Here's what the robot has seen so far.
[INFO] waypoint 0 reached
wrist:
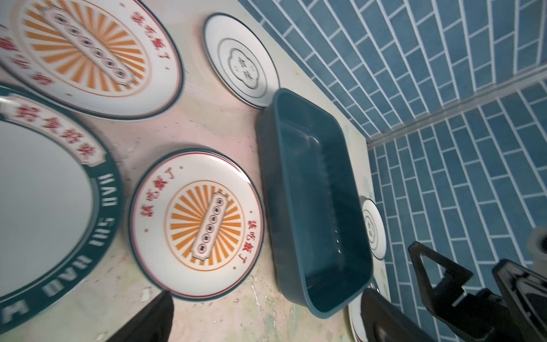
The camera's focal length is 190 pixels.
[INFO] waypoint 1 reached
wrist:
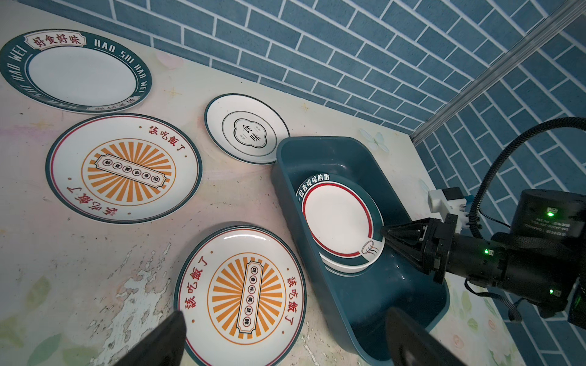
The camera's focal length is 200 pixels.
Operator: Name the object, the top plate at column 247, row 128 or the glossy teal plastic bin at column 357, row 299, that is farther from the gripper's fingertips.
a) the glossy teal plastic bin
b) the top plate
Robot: b
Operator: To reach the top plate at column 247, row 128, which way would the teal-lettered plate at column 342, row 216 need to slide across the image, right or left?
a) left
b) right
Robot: a
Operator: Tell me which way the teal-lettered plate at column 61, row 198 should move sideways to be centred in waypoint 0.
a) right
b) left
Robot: a
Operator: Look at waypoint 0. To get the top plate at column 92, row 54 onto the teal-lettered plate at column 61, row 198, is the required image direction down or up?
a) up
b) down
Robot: b
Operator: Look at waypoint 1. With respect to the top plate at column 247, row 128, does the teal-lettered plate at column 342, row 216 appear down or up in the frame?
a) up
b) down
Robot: b
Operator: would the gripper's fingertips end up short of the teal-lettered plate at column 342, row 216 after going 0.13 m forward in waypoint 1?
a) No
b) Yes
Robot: b
